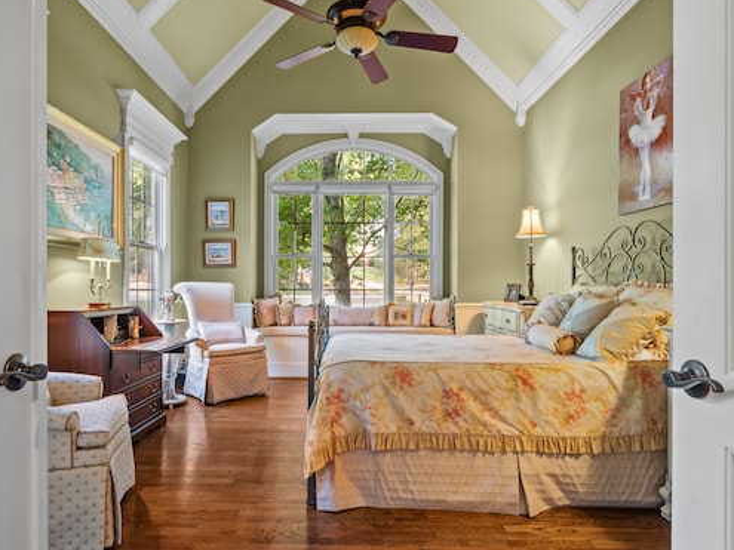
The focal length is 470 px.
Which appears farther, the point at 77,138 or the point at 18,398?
the point at 77,138

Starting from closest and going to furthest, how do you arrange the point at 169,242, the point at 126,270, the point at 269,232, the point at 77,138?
the point at 77,138
the point at 126,270
the point at 169,242
the point at 269,232

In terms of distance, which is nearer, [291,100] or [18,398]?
[18,398]

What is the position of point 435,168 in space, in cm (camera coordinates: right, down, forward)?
(88, -139, 612)

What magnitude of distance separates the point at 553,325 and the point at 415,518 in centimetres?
158

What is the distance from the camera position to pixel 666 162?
3025 millimetres

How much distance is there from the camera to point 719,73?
89 cm

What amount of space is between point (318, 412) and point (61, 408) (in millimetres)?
1160

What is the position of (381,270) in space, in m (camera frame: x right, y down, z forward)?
(0.19, -0.06, 6.17)

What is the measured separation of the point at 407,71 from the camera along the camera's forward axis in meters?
5.62

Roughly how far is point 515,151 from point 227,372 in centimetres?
407

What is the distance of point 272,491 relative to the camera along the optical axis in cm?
249

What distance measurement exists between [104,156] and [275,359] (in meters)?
2.89

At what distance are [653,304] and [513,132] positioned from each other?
351cm

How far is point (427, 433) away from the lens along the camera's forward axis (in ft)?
7.59

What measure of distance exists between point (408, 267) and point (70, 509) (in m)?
4.78

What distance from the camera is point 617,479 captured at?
2.40 meters

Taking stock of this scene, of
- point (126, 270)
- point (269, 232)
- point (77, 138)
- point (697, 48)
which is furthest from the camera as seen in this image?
point (269, 232)

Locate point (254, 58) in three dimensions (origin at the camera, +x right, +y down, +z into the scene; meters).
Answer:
(-1.36, -2.60, 5.55)

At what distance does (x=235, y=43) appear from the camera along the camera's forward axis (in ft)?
17.2

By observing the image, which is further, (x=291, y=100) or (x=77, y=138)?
(x=291, y=100)

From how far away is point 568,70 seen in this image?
437 cm

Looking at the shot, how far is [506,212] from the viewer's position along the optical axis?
18.6 feet
